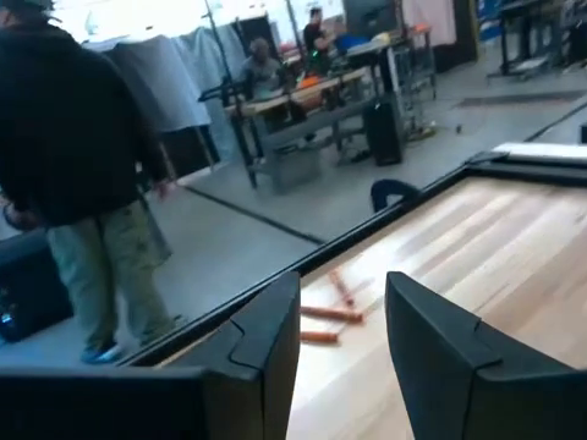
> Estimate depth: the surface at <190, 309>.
235 centimeters.
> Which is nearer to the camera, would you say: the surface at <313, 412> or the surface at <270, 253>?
The surface at <313, 412>.
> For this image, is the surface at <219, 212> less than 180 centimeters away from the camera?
No.
